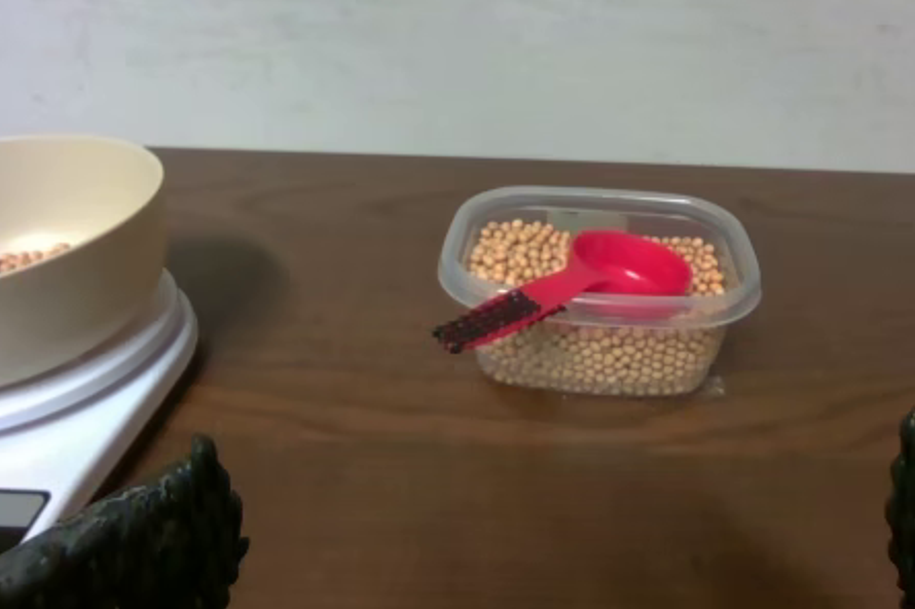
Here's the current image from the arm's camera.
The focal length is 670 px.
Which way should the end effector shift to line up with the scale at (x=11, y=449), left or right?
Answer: left
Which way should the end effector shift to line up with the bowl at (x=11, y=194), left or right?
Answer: left
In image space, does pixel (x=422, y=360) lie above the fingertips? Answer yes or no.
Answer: Yes
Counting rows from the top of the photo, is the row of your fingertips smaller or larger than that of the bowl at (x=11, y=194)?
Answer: Larger
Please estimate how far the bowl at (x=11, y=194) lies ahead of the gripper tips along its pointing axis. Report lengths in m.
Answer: 0.272
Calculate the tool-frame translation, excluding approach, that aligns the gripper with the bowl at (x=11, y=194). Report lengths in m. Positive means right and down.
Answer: (-0.297, 0.047)
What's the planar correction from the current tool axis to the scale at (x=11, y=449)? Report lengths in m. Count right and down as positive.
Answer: (-0.227, 0.117)
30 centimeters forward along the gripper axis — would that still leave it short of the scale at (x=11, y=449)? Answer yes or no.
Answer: No
